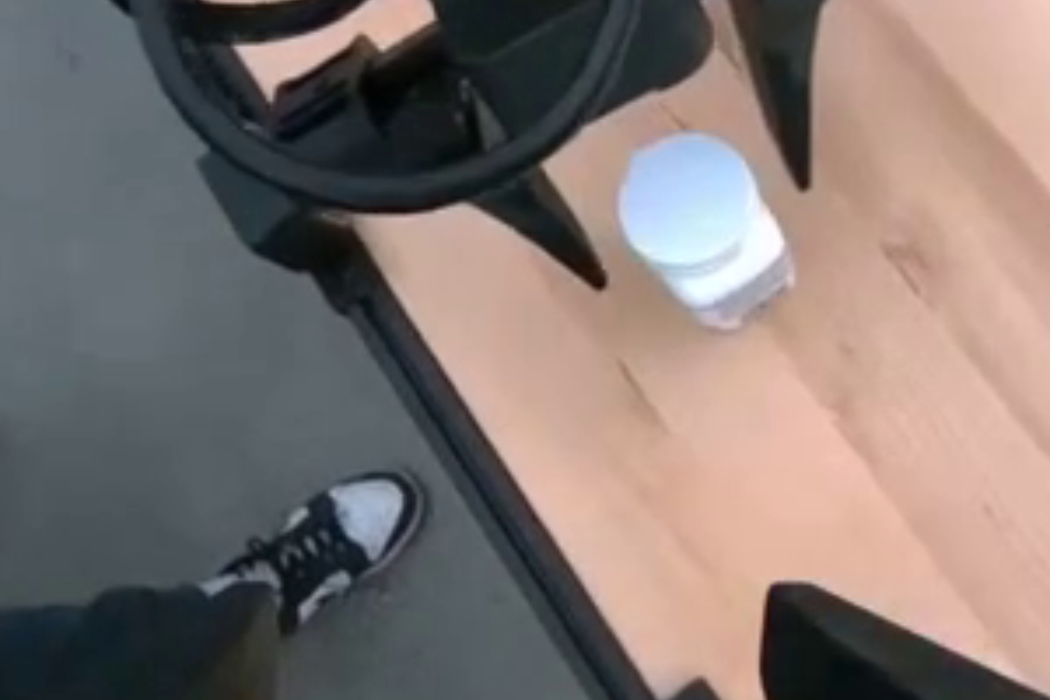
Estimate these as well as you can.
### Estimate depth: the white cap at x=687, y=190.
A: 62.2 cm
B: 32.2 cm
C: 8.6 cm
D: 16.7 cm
B

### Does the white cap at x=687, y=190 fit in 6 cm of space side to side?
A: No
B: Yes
B

